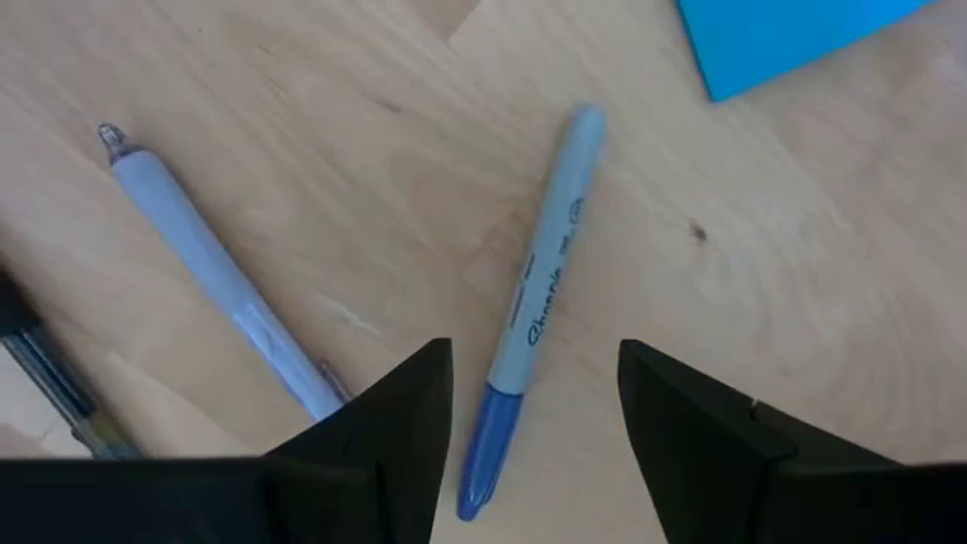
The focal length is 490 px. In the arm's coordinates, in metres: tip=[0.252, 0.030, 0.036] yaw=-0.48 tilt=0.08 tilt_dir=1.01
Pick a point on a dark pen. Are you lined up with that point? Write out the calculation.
Dark pen: at (27, 342)
Going straight down, the gripper lands at: (519, 294)
Offset right in the image ≈ -0.150 m
Offset up in the image ≈ -0.013 m
Image right, in the arm's axes = (cos(yaw), sin(yaw)) = (cos(-0.48), sin(-0.48)) = (0.887, -0.462)
Image up, in the arm's axes = (-sin(yaw), cos(yaw)) = (0.462, 0.887)
Move = offset right × image right + offset up × image up = -0.150 × (0.887, -0.462) + (-0.013) × (0.462, 0.887) = (-0.139, 0.058) m
Goal = tip + move = (0.252, 0.030) + (-0.139, 0.058) = (0.113, 0.088) m
Distance to move = √((-0.139)² + 0.058²) = 0.151 m
Lined up (within 0.02 m)? 0.151 ≥ 0.02, so no
